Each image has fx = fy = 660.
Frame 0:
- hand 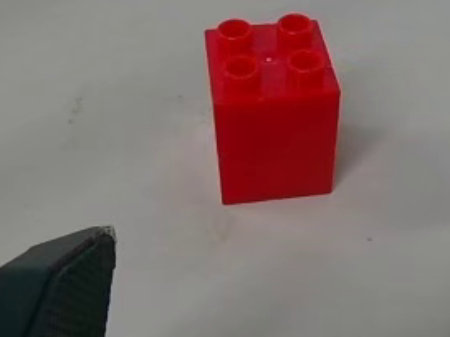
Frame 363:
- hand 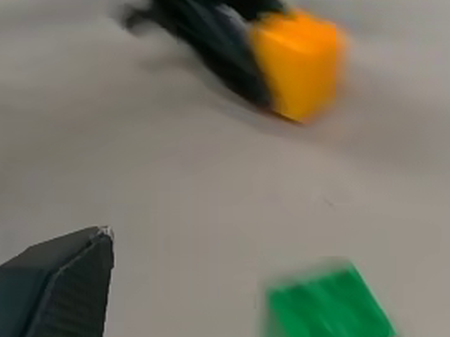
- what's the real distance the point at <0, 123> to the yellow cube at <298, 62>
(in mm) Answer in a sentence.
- They're about 149 millimetres apart.
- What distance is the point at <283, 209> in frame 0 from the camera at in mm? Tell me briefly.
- Roughly 175 millimetres from the viewpoint.
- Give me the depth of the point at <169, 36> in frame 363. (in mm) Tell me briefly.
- About 386 millimetres.
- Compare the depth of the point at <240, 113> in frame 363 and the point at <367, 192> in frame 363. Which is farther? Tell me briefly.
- the point at <240, 113> in frame 363
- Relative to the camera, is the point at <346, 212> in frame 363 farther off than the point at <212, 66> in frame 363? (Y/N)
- N
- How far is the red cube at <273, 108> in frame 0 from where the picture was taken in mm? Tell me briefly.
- 154 millimetres or so.
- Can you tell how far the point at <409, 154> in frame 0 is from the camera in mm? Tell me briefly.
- 186 millimetres from the camera.
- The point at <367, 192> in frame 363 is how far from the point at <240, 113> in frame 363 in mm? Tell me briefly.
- Estimated: 81 millimetres.
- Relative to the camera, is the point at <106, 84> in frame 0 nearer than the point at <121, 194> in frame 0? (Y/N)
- N
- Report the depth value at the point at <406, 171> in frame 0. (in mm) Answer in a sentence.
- I'd estimate 182 millimetres.
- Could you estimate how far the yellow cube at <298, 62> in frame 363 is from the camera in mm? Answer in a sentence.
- It's about 304 millimetres away.
